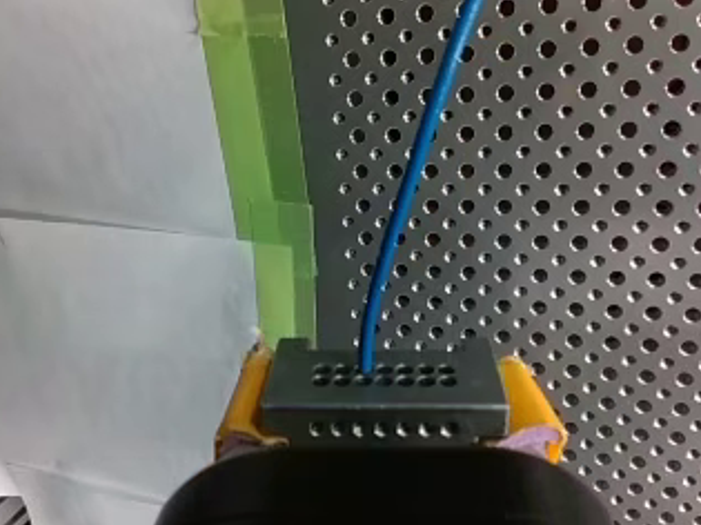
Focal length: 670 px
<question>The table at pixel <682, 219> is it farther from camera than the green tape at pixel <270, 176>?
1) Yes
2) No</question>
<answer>2</answer>
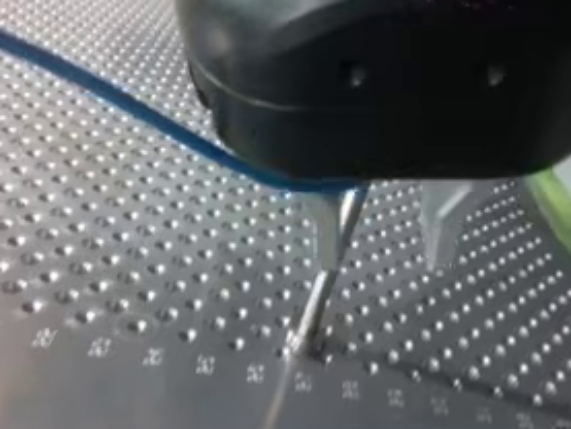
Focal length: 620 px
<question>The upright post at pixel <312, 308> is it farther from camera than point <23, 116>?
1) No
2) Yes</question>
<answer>1</answer>
